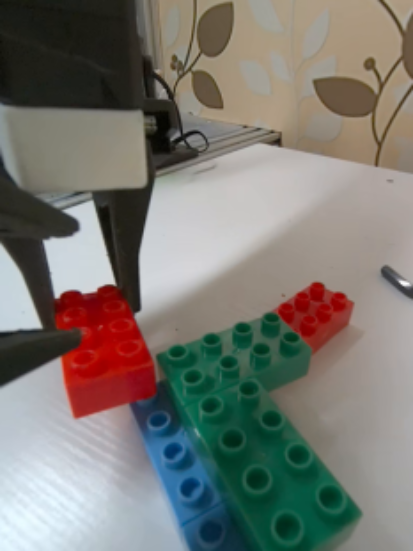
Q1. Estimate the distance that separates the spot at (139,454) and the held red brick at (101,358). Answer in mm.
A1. ~48 mm

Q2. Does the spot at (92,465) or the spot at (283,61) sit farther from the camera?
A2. the spot at (283,61)

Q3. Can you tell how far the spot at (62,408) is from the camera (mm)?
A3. ~184 mm

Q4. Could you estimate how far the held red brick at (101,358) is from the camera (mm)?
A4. ~154 mm

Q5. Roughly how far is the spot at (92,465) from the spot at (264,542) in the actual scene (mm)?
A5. ~83 mm

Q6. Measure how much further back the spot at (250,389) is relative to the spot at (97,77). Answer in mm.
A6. ~42 mm

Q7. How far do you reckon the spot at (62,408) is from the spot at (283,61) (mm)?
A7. ~641 mm

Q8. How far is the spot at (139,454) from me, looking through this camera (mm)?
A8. ~162 mm

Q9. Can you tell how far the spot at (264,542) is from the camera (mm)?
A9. ~105 mm

